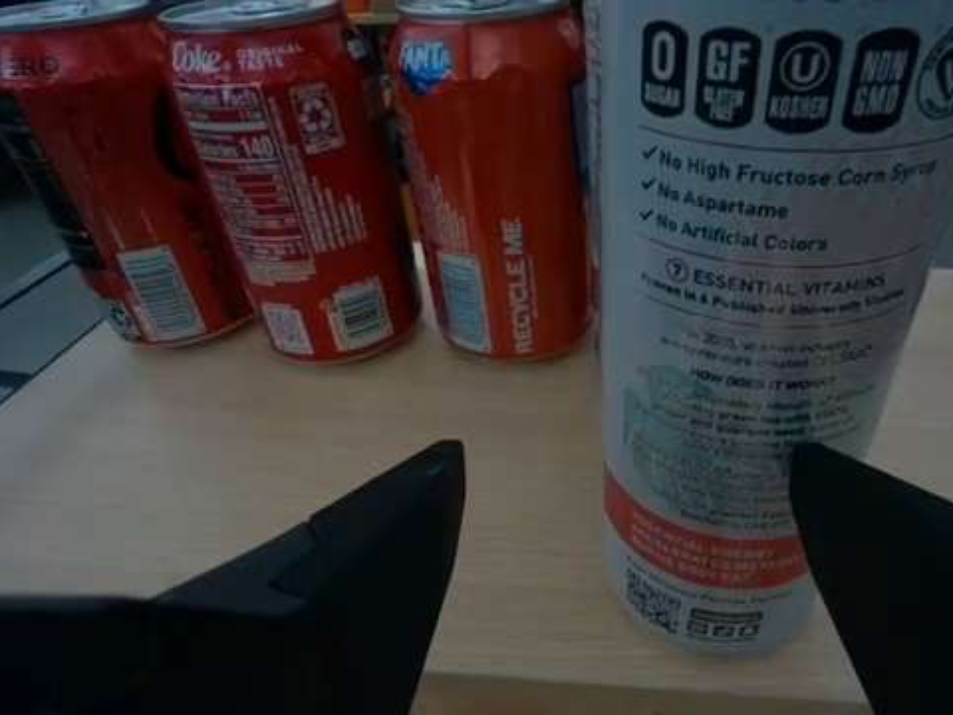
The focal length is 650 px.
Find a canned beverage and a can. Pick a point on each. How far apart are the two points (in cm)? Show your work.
Canned beverage: at (74, 92), depth: about 20.3 cm
Can: at (276, 82), depth: about 18.7 cm
Offset across the image: about 7.2 cm
Depth offset = 20.3 - 18.7 = 1.6 cm
Straight-line distance = sqrt(offset across the image^2 + depth offset^2) = sqrt(7.2^2 + 1.6^2) = 7.4 cm
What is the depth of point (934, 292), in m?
0.28
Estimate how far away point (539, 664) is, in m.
0.16
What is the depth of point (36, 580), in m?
0.18
